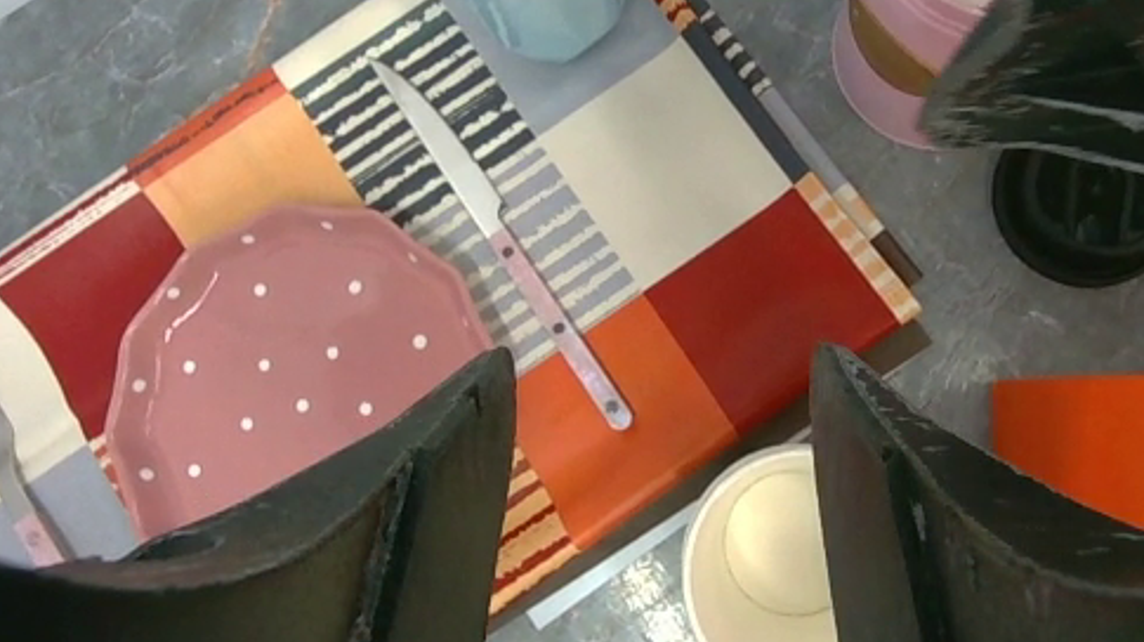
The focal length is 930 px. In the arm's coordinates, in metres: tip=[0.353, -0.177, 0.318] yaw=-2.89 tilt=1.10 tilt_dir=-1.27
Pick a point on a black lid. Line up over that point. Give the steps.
Black lid: at (1086, 223)
Going straight down, the gripper lands at: (732, 425)
Error right in the picture ≈ 0.168 m
Error up in the picture ≈ 0.090 m
Picture right, in the arm's axes = (cos(yaw), sin(yaw)) = (cos(-2.89), sin(-2.89)) = (-0.969, -0.249)
Picture up, in the arm's axes = (-sin(yaw), cos(yaw)) = (0.249, -0.969)
Move = error right × picture right + error up × picture up = 0.168 × (-0.969, -0.249) + 0.090 × (0.249, -0.969) = (-0.140, -0.129) m
New position = tip + move = (0.353, -0.177) + (-0.140, -0.129) = (0.213, -0.306) m
Distance to move = √((-0.140)² + (-0.129)²) = 0.190 m
Lined up before moving (within 0.02 m)? 0.190 ≥ 0.02, so no
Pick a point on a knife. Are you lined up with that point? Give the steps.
Knife: at (465, 178)
Going straight down, the gripper lands at: (732, 425)
Error right in the picture ≈ -0.134 m
Error up in the picture ≈ 0.125 m
Picture right, in the arm's axes = (cos(yaw), sin(yaw)) = (cos(-2.89), sin(-2.89)) = (-0.969, -0.249)
Picture up, in the arm's axes = (-sin(yaw), cos(yaw)) = (0.249, -0.969)
Move = error right × picture right + error up × picture up = -0.134 × (-0.969, -0.249) + 0.125 × (0.249, -0.969) = (0.161, -0.088) m
New position = tip + move = (0.353, -0.177) + (0.161, -0.088) = (0.514, -0.265) m
Distance to move = √(0.161² + (-0.088)²) = 0.183 m
Lined up (within 0.02 m)? 0.183 ≥ 0.02, so no
